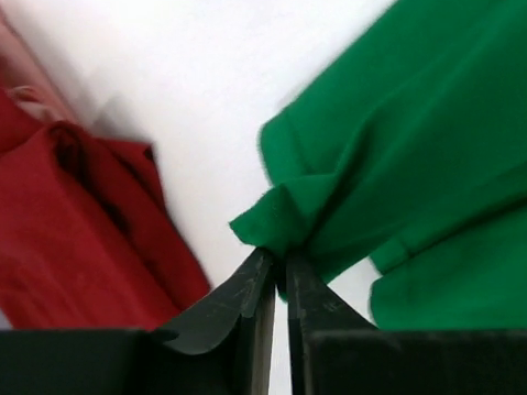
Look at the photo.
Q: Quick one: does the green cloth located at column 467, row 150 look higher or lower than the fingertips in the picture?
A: higher
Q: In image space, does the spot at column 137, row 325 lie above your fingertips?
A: no
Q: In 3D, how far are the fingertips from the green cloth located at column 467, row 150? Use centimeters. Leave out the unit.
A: 7.0
